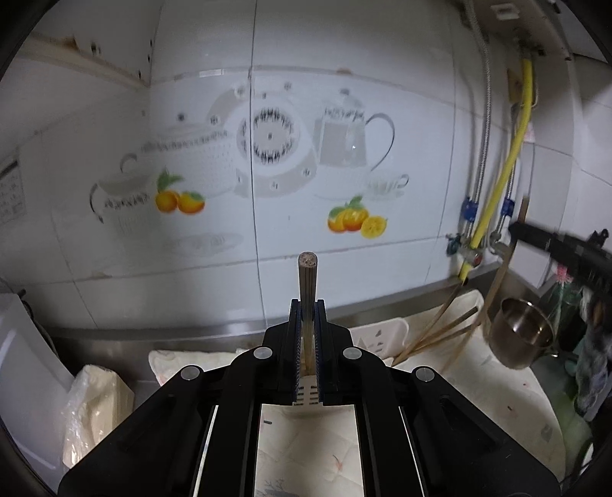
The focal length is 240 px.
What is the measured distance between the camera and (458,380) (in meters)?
0.338

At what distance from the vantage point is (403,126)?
0.948 feet

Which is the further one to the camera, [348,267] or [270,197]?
[348,267]

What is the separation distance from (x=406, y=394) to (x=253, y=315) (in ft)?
1.073

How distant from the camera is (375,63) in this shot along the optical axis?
23.7cm

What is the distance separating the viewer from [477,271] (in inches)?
19.13

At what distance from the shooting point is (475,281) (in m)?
0.480

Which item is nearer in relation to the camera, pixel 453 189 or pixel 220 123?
pixel 220 123

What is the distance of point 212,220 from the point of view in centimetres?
27.6

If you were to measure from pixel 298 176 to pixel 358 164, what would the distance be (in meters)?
0.084

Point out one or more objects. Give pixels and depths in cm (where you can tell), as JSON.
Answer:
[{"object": "shiny metal cup", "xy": [520, 332]}, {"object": "pale cloth", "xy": [497, 393]}, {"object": "white plastic utensil holder", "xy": [377, 337], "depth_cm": 32.9}, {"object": "tiled wall", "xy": [267, 95], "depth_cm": 22.9}]

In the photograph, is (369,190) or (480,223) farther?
(480,223)

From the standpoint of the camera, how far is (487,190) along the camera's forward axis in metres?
0.387

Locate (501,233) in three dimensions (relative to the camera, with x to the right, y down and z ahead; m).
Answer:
(0.478, -0.034, 0.440)

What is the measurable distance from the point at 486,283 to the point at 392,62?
0.586m

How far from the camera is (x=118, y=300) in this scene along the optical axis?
0.278 meters

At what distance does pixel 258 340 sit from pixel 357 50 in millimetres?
443

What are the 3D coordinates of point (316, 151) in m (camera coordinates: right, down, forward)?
(0.010, -0.118, 0.276)
